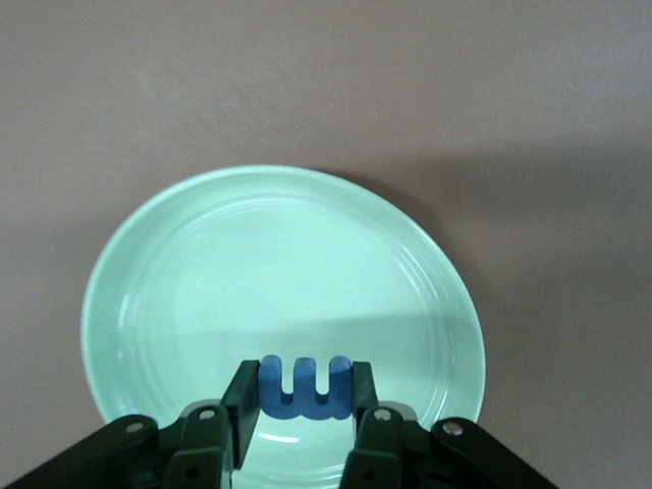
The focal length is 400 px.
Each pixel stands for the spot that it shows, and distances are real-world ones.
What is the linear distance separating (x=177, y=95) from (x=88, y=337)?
12.9 cm

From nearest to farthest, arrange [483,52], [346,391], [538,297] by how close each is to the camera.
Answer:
[346,391] < [483,52] < [538,297]

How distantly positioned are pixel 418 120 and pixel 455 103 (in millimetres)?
18

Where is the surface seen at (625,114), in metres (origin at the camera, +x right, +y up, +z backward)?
(0.129, 0.059, -0.171)

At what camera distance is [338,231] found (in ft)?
0.631

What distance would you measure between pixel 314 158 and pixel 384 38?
6.1 centimetres

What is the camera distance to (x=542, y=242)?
18.7cm

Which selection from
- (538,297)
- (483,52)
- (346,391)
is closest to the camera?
(346,391)

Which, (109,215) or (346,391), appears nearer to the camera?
(346,391)

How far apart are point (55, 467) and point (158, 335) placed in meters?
0.128

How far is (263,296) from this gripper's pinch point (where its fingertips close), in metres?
0.061

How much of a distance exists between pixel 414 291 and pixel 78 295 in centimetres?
18.7

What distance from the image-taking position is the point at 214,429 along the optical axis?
109 millimetres

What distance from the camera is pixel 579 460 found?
0.213m

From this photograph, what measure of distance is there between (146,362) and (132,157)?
11.2 centimetres

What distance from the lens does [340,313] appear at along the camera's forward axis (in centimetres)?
20.4

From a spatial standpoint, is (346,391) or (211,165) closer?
(346,391)

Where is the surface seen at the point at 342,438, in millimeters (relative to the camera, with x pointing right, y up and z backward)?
(8, -106, -221)

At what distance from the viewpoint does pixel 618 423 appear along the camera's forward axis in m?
0.205

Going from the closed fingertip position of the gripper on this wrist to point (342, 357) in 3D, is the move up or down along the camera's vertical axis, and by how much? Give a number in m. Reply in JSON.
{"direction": "up", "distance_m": 0.019}

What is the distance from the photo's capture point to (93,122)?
19.8 centimetres

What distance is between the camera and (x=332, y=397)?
0.489ft

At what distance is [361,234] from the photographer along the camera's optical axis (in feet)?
0.626

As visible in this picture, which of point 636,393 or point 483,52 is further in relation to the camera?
point 636,393

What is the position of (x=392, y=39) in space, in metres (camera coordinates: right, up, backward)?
(0.028, 0.093, -0.174)

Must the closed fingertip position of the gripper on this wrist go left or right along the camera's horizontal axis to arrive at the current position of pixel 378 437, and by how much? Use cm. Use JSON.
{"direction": "right", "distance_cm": 2.3}

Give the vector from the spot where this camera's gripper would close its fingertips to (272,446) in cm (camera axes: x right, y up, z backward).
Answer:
(-2.3, -5.3, -6.4)
